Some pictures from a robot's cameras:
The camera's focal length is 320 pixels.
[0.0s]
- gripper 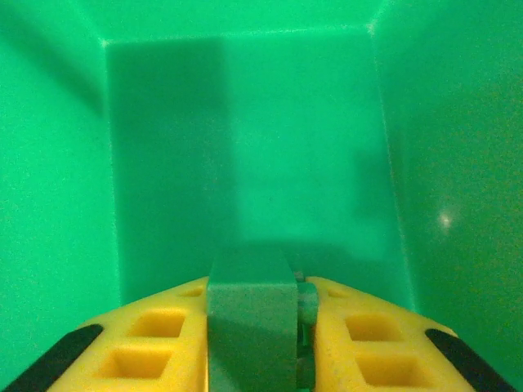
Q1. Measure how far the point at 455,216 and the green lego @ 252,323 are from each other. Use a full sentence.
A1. A string stretched from the point at 455,216 to the green lego @ 252,323 would measure 2.6 inches.

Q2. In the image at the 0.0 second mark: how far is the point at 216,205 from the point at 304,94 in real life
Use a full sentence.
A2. The point at 216,205 lies at a distance from the point at 304,94 of about 2.0 inches.

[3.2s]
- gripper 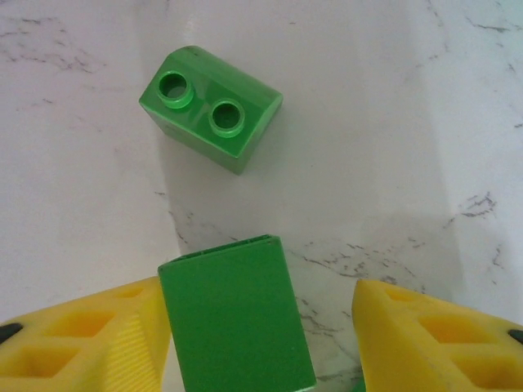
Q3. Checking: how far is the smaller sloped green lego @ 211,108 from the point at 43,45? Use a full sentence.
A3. The 3D distance between the smaller sloped green lego @ 211,108 and the point at 43,45 comes to 3.2 inches.

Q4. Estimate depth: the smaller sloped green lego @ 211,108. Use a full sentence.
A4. The estimated depth of the smaller sloped green lego @ 211,108 from the camera is 3.2 inches.

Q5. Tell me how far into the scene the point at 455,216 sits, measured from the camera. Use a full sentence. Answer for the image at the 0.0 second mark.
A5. In camera coordinates, the point at 455,216 has a depth of 3.6 inches.

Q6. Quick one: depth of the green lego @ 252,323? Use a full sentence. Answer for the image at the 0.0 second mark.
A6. In camera coordinates, the green lego @ 252,323 has a depth of 2.8 inches.

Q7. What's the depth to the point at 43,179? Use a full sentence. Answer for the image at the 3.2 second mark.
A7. The point at 43,179 has a depth from the camera of 4.4 inches.

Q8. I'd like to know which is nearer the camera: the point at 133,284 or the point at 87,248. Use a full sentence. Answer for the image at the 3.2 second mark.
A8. Weighing the point at 133,284 against the point at 87,248 for camera distance, the nearer is the point at 133,284.

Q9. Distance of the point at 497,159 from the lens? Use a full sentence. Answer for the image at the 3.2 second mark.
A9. Measured from the camera, the point at 497,159 is 4.7 inches away.

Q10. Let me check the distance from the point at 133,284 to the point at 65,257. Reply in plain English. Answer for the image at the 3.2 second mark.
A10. Straight-line distance, the point at 133,284 to the point at 65,257: 1.6 inches.

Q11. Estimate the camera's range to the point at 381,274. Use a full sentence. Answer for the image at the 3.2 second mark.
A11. The camera's distance to the point at 381,274 comes out to 4.5 inches.

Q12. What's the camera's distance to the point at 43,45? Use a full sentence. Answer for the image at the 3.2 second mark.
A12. The point at 43,45 sits 4.5 inches from the camera.

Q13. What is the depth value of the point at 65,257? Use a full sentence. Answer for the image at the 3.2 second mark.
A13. The point at 65,257 lies at roughly 4.3 inches from the camera.

